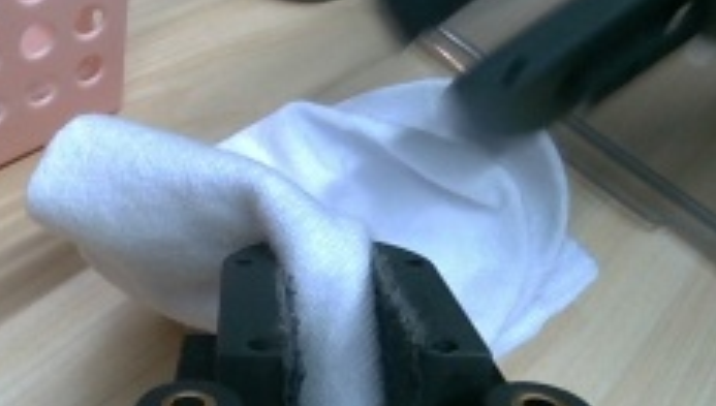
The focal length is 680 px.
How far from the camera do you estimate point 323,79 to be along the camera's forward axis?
0.779 ft

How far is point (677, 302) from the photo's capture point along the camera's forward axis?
0.210 meters

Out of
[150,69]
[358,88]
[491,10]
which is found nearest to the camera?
[150,69]

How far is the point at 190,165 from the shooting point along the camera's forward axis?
97 mm

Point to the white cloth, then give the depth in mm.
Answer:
(382, 178), 163 mm

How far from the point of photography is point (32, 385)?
13.9cm

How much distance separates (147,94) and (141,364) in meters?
0.095

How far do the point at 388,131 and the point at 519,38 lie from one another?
0.049m

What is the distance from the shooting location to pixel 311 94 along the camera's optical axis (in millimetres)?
230

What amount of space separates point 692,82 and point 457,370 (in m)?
0.259

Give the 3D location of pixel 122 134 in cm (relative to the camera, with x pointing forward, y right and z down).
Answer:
(9.8, -3.5, -1.0)

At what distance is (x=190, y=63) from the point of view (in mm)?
225

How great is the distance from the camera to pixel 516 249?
16.0 centimetres

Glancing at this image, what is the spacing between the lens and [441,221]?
0.158 m

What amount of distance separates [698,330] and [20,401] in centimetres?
18.4

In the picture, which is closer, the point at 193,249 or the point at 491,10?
the point at 193,249

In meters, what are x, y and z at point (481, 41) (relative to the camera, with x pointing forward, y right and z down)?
(0.275, 0.046, -0.062)

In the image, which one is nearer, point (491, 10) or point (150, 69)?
point (150, 69)
